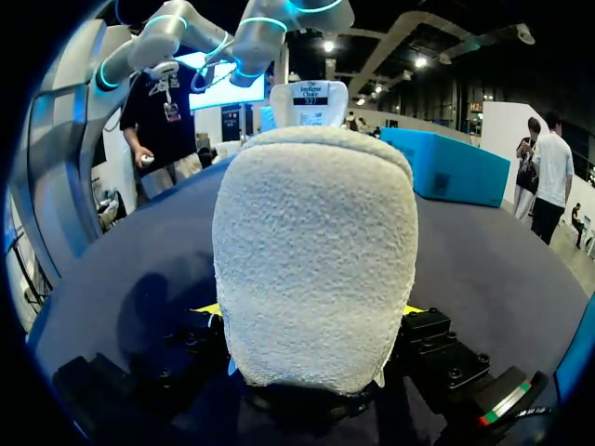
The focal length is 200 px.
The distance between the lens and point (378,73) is 508.5 centimetres.
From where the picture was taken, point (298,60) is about 475.4 centimetres away.
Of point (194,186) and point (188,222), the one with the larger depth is point (194,186).
